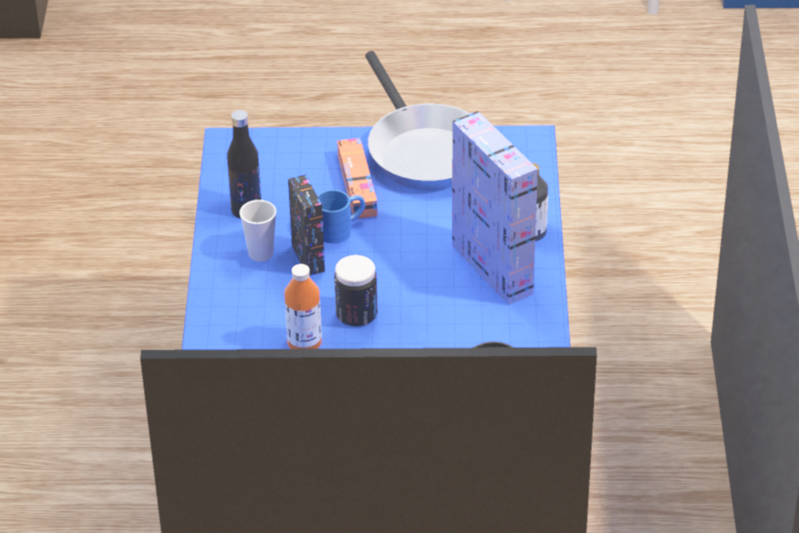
**Is it the box at pixel (357, 176) or the spot at (424, 488) that's farther from the camera?
A: the box at pixel (357, 176)
B: the spot at (424, 488)**
A

**Pick the nearer of the spot at (517, 66) and the spot at (758, 530).
A: the spot at (517, 66)
B: the spot at (758, 530)**
B

**Camera-to-spot at (251, 503) range?
A: 188cm
B: 396cm**
B

**The spot at (84, 63) or the spot at (452, 221): which one is nearer the camera?
A: the spot at (84, 63)
B: the spot at (452, 221)**
B

**From this vantage point, how far off is the bottle at pixel (242, 165)?
A: 444cm
B: 671cm**
A

**So how far is the spot at (517, 66) from the box at pixel (357, 176)?
A: 143cm
B: 269cm**
A

**Let me check the distance from the bottle at pixel (242, 165) to the cup at pixel (259, 229).
A: 4cm
B: 2cm
C: 8cm
D: 14cm**
D

**Work out how far the spot at (684, 397) is from the spot at (758, 530).
A: 65cm
B: 231cm
C: 435cm
D: 123cm**
A

